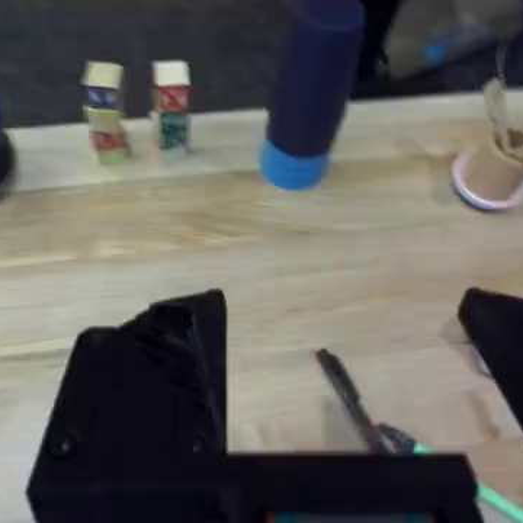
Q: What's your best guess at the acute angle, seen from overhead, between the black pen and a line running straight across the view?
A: 61 degrees
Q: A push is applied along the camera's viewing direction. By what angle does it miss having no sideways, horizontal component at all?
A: 29 degrees
